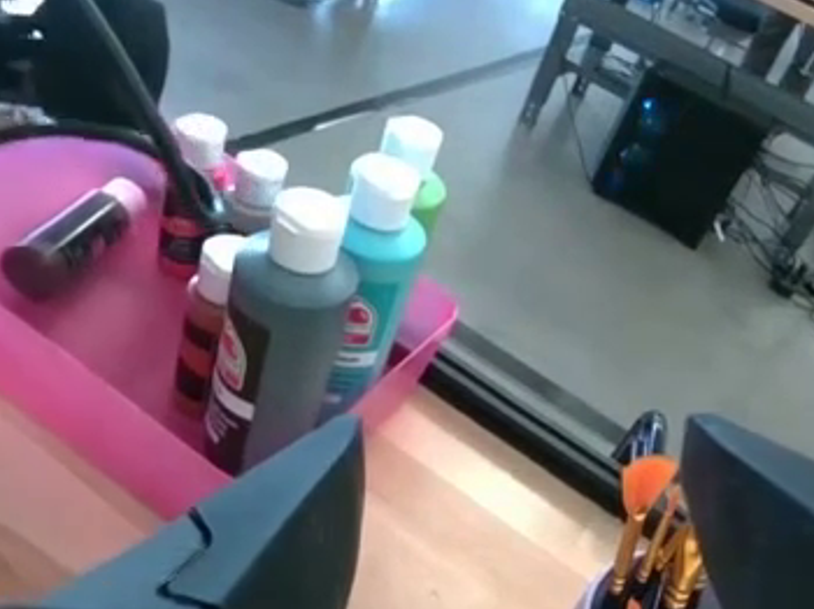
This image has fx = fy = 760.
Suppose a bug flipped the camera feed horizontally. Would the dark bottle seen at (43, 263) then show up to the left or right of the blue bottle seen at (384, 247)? right
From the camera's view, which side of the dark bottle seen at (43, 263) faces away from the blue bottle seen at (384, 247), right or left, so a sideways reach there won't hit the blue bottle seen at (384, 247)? left
